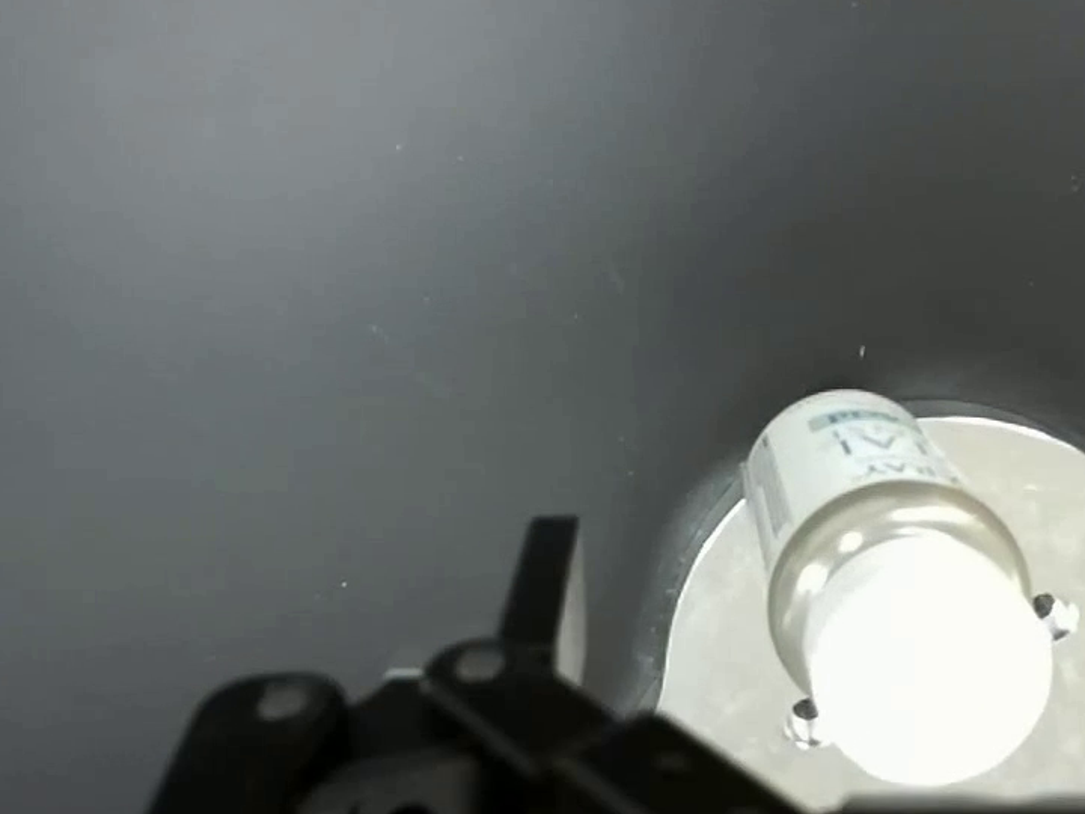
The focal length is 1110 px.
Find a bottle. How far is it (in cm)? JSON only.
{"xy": [910, 638], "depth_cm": 18.4}
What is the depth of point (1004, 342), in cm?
29.9
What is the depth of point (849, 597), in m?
0.19
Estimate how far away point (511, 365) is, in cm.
30.0
